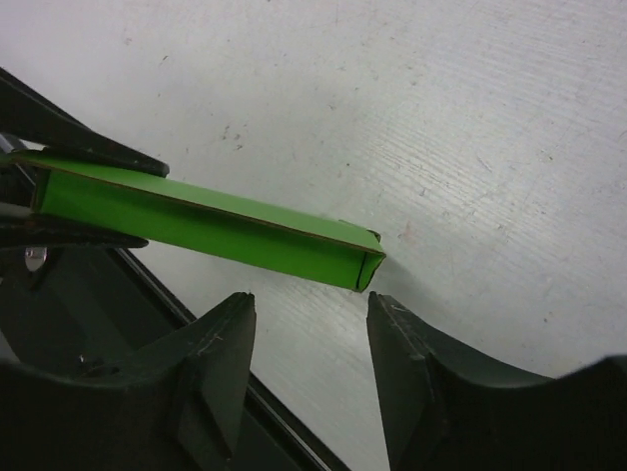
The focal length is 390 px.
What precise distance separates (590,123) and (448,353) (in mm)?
165

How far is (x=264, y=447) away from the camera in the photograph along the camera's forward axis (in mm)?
237

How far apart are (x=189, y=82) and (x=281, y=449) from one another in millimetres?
264

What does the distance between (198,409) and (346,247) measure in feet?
0.280

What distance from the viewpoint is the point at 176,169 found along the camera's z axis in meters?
0.294

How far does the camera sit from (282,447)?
23.3 centimetres

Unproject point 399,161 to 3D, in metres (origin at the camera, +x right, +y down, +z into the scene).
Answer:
(0.049, -0.042, 0.223)

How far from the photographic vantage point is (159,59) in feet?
1.039

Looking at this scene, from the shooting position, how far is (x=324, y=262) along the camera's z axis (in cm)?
15.2

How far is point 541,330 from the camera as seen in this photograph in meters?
0.184

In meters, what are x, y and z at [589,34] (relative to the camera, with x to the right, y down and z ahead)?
(0.135, -0.098, 0.190)

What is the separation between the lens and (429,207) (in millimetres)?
213

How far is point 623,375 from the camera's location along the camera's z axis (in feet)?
0.112

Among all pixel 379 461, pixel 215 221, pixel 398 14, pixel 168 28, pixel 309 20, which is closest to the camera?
pixel 215 221

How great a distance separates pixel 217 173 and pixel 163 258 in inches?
2.97

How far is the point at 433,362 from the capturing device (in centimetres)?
7.7

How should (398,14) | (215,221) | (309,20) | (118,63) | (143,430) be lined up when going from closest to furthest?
(143,430)
(215,221)
(398,14)
(309,20)
(118,63)

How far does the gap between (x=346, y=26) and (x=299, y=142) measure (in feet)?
0.259

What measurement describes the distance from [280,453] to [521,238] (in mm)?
182

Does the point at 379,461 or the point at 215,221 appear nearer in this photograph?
the point at 215,221

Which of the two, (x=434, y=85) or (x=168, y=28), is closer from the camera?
(x=434, y=85)

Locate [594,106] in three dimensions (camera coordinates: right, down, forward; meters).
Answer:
(0.134, -0.062, 0.186)

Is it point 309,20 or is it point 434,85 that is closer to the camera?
point 434,85
